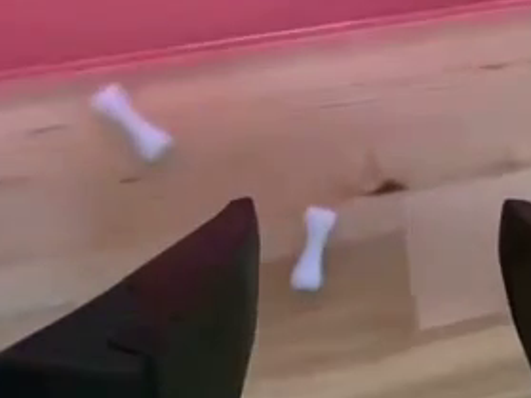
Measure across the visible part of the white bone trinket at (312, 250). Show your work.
Real size ≈ 2.6 cm
Endpoints: (304, 290), (321, 208)
Size in pixels = sqrt((321 - 304)^2 + (290 - 208)^2) = 84 px
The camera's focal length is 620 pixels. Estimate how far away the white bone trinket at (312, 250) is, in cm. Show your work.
Distance from the camera = focal length * real size / size in pixels = 620 * 2.6 / 84 = 19.2 cm
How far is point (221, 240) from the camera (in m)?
0.09
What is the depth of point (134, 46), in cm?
18.5
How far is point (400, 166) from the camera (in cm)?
19.7
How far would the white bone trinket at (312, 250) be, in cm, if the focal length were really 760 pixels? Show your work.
Distance from the camera = focal length * real size / size in pixels = 760 * 2.6 / 84 = 23.5 cm
